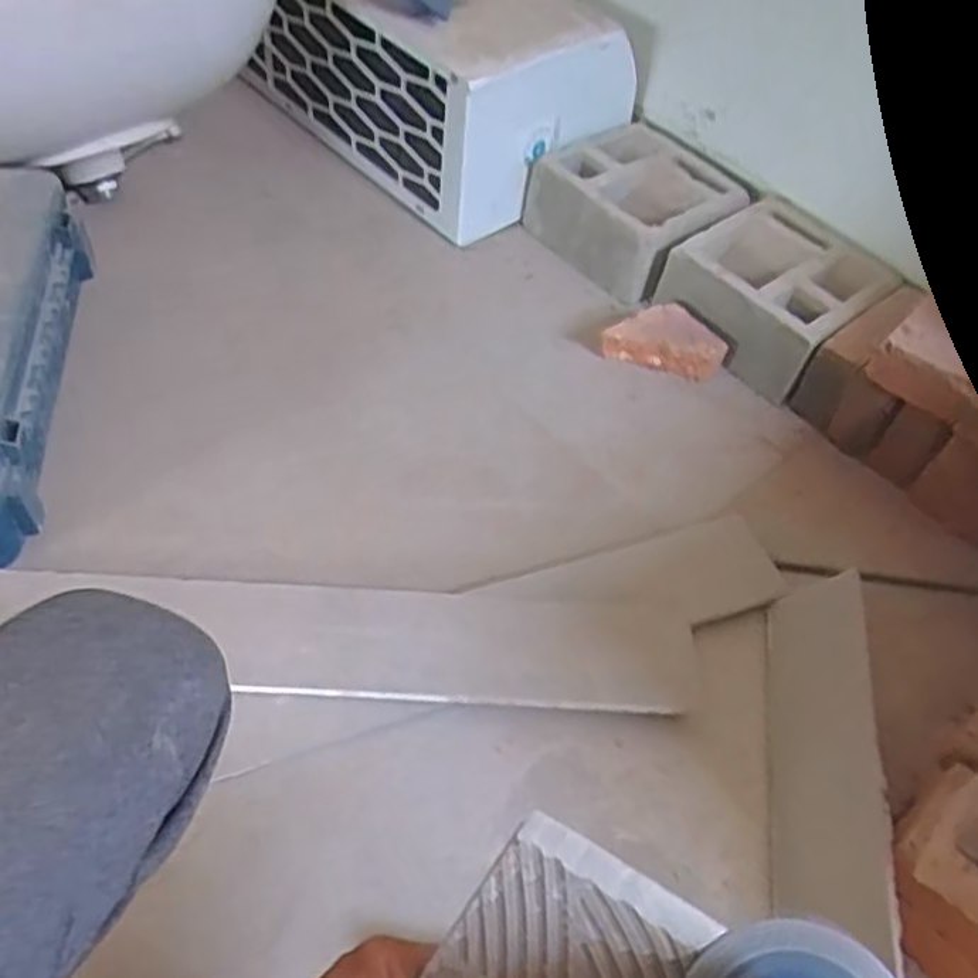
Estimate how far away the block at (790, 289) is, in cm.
104.3
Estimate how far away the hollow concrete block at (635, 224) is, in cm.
114.6
